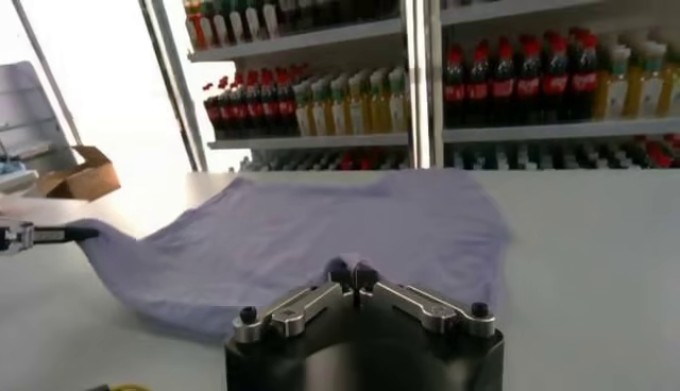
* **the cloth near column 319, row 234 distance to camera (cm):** 54
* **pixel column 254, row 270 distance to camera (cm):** 47
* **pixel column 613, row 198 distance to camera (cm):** 51
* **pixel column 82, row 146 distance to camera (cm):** 271
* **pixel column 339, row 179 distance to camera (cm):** 73
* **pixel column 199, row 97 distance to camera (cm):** 222
